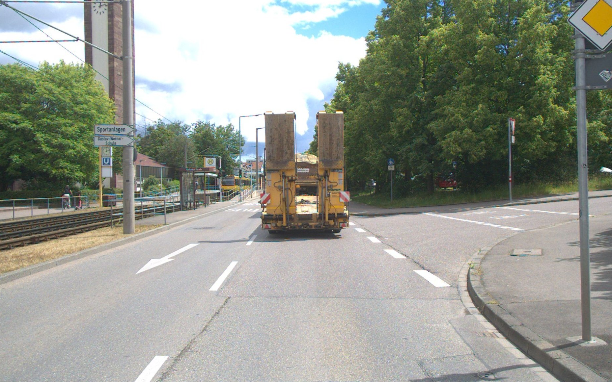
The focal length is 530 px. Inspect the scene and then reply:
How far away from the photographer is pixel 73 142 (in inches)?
1580

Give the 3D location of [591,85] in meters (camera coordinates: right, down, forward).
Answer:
(14.31, -5.03, 26.54)

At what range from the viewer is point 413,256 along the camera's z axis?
11475 mm

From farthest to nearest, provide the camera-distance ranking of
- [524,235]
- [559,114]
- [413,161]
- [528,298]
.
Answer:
[413,161] > [559,114] > [524,235] > [528,298]

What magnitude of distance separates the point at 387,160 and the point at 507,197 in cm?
915

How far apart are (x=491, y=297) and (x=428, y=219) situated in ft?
44.5

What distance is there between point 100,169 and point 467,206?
92.1 ft

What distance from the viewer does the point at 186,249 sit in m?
12.9

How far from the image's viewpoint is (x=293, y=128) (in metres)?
14.7

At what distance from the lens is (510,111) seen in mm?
26429

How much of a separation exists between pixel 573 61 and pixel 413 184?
16487 mm

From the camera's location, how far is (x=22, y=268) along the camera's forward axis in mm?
9633

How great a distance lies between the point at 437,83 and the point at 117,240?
22275 mm

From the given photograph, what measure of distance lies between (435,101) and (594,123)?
28.9ft

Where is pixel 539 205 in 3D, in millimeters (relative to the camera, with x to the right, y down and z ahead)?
(9583, 560, 21781)

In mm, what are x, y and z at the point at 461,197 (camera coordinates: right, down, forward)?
(8389, 363, 28711)

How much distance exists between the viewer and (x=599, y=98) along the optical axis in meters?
31.8

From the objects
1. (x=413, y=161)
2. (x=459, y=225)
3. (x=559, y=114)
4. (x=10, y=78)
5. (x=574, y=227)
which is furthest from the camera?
(x=10, y=78)

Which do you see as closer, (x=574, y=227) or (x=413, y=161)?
(x=574, y=227)

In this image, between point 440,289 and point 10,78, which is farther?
point 10,78

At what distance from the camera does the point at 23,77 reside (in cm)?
3959

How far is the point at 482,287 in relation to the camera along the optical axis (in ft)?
24.4

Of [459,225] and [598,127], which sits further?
[598,127]
